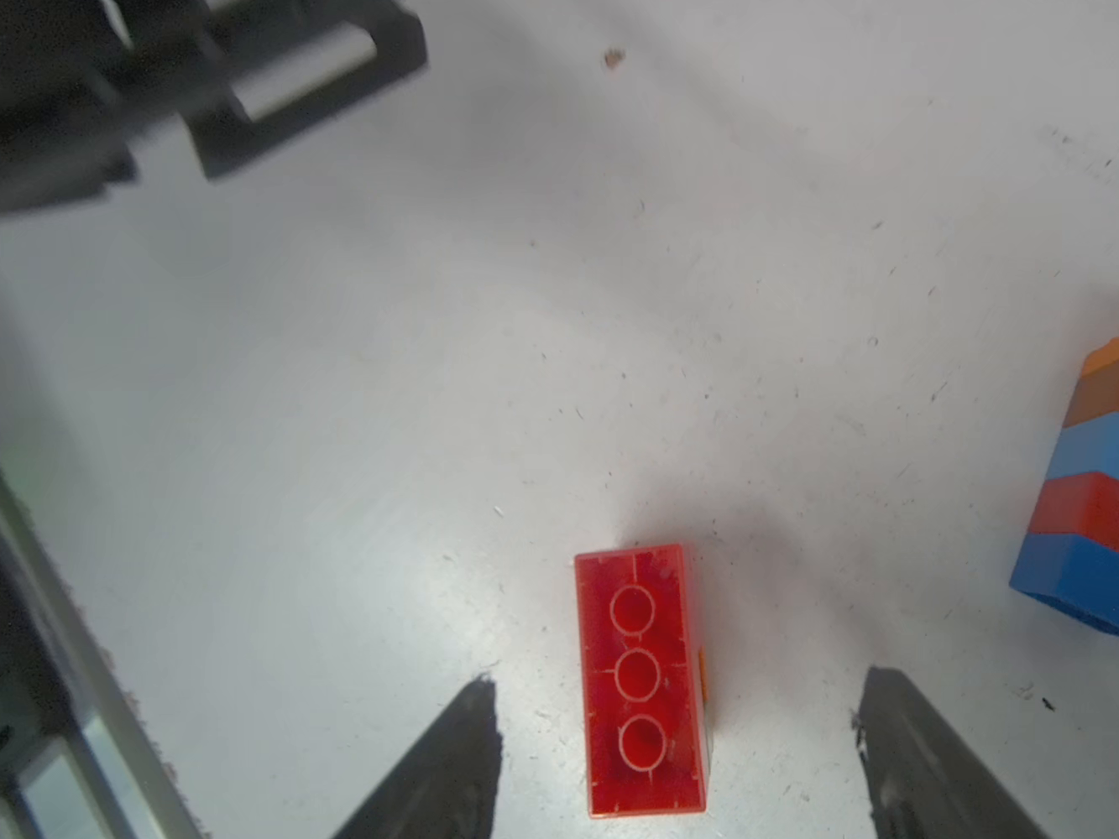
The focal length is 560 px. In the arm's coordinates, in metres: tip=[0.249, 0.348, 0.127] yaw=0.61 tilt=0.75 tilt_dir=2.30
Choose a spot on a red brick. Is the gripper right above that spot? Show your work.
Red brick: at (641, 682)
Spot straight below the gripper: (687, 646)
Offset right in the image: about -0.012 m
Offset up in the image: about -0.009 m
Image right, in the arm's axes = (cos(yaw), sin(yaw)) = (cos(0.61), sin(0.61)) = (0.820, 0.573)
Image up, in the arm's axes = (-sin(yaw), cos(yaw)) = (-0.573, 0.820)
Move = offset right * image right + offset up * image up = -0.012 * (0.820, 0.573) + (-0.009) * (-0.573, 0.820) = (-0.005, -0.014) m
Goal = tip + move = (0.249, 0.348) + (-0.005, -0.014) = (0.244, 0.334) m
Length of the move = sqrt((-0.005)^2 + (-0.014)^2) = 0.015 m
Lined up (within 0.02 m)? 0.015 < 0.02, so yes
